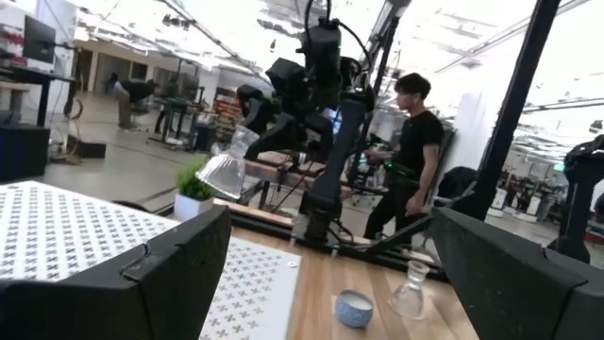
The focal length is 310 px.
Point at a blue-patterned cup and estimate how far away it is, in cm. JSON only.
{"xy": [353, 303], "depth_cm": 49.7}
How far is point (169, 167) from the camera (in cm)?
449.5
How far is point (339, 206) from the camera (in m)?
0.77
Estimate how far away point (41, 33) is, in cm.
336.6
